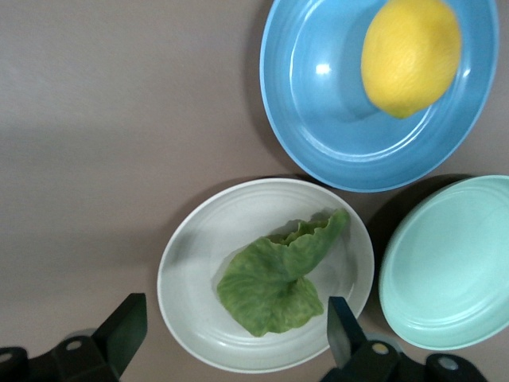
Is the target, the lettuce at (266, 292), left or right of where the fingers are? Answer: Right
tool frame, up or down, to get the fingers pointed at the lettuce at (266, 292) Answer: Down
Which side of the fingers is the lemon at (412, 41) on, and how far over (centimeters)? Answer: Right 11.2cm
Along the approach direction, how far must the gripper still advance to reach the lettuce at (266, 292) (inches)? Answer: 4.8in
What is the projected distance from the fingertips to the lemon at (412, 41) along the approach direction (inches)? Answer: 2.0in
